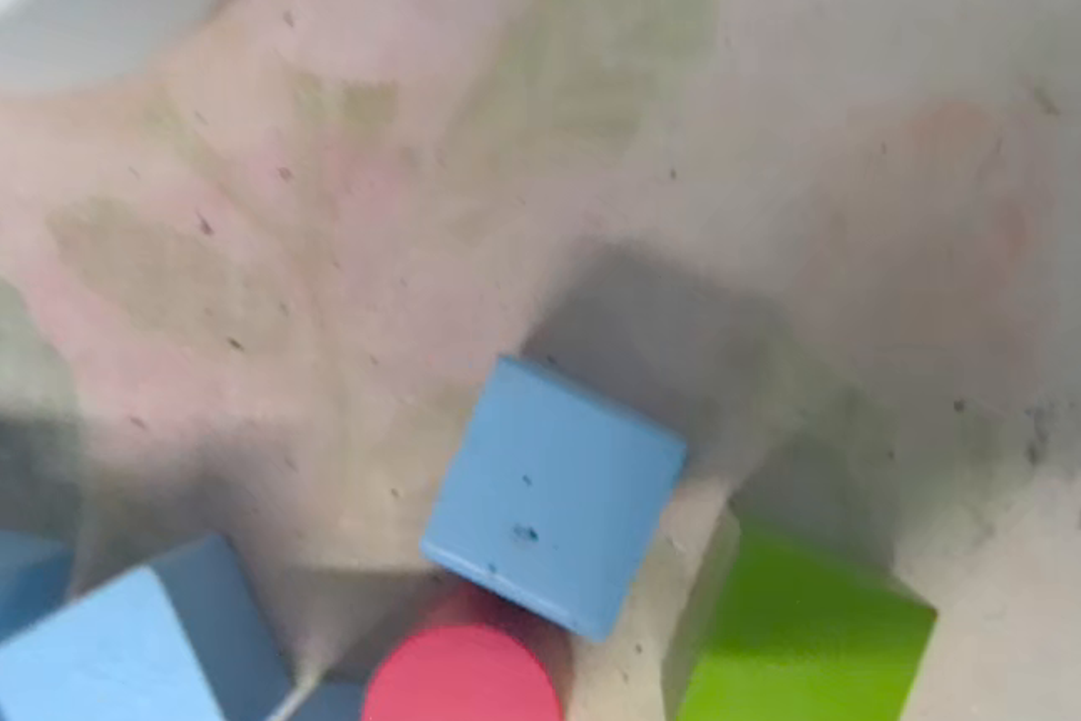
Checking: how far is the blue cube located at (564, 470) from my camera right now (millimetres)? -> approx. 161 mm
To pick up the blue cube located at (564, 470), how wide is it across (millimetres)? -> approx. 30 mm
